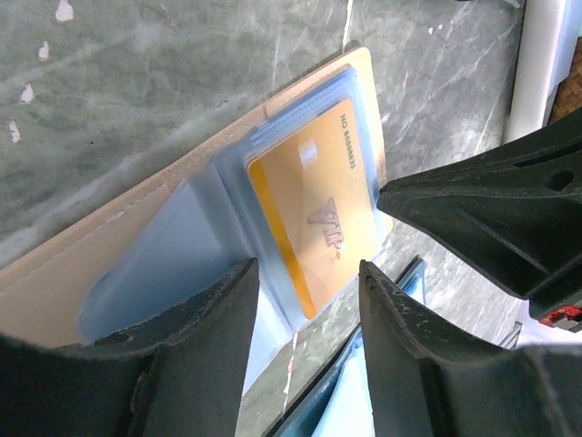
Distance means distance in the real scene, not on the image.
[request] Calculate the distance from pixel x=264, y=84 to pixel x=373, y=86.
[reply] About 6.2 centimeters
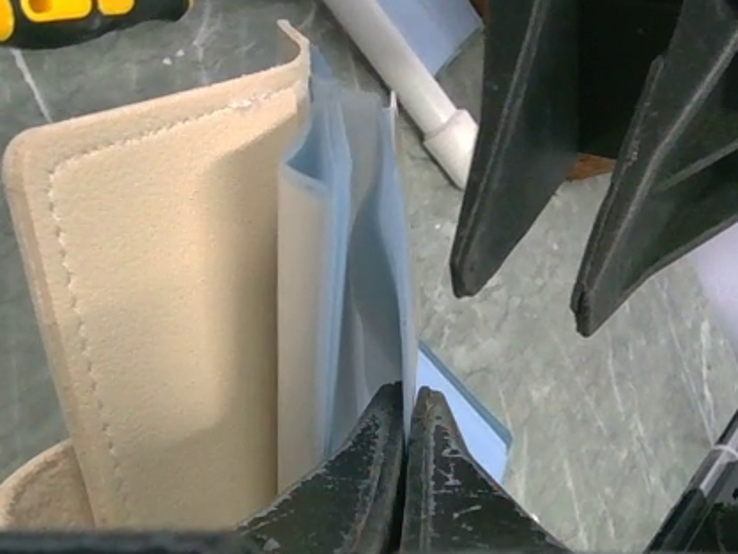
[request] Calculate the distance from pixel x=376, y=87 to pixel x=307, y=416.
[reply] About 37.4 centimeters
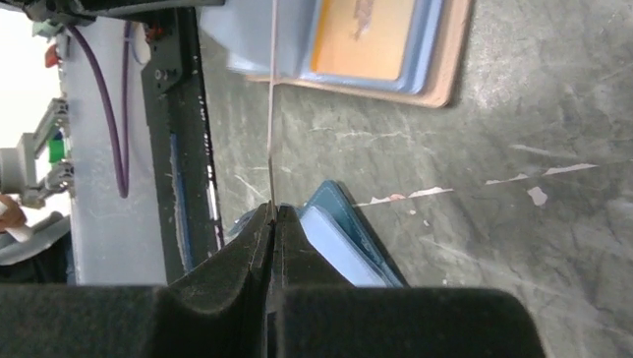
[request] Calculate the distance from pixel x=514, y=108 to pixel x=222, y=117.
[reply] About 23.8 centimeters
